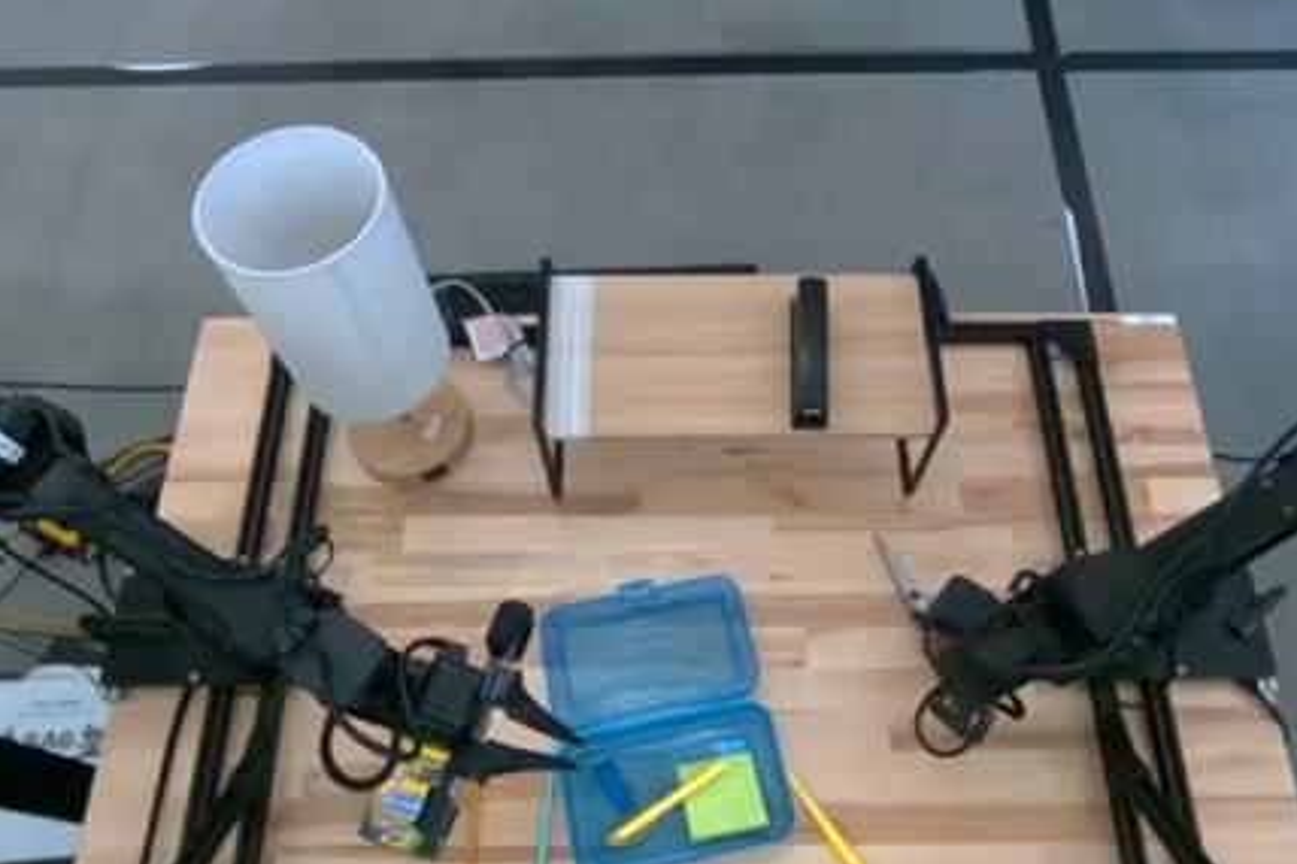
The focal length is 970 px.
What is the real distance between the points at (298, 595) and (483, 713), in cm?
16.9
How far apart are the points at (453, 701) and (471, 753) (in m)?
0.063
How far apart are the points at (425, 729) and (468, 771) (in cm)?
4.6
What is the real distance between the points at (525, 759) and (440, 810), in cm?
7.2
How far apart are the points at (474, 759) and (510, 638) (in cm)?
9.3
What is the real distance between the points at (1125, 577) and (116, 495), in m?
0.757
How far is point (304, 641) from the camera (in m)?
0.663
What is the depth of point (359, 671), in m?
0.656
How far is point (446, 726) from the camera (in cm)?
67.5
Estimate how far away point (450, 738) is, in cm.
71.2
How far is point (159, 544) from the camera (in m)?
0.706
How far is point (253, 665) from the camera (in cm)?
73.4
